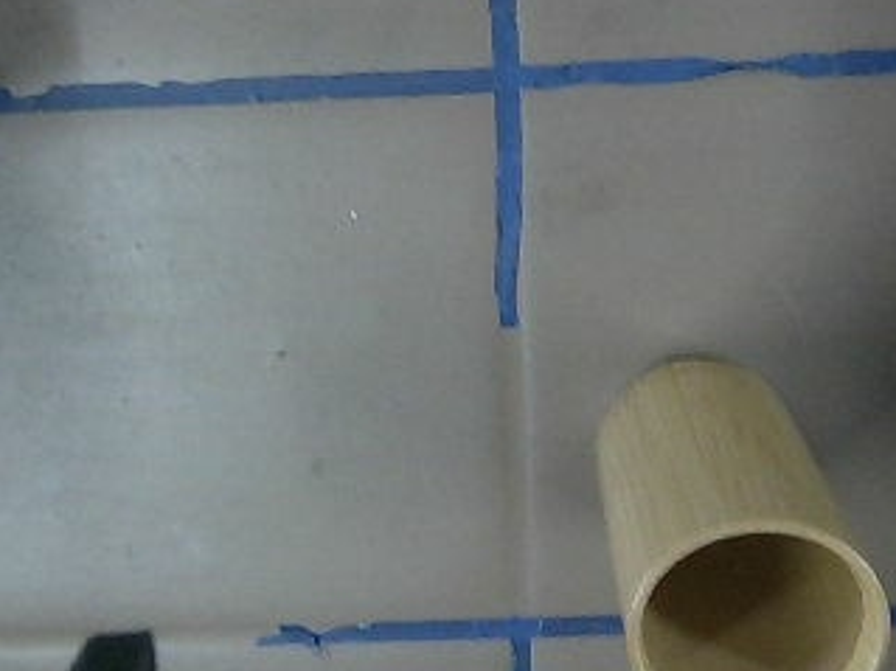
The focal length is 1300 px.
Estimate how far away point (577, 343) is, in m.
0.520
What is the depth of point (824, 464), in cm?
53.1
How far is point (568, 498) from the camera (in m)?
0.538
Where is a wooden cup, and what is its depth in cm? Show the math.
Location: (756, 616)
Opposite edges: (622, 609), (830, 497)
Size in pixels = sqrt((830 - 622)^2 + (609 - 497)^2) = 236 px
True size: about 7.8 cm
Depth = focal length * true size / size in pixels = 1300 * 7.8 / 236 = 43.0 cm
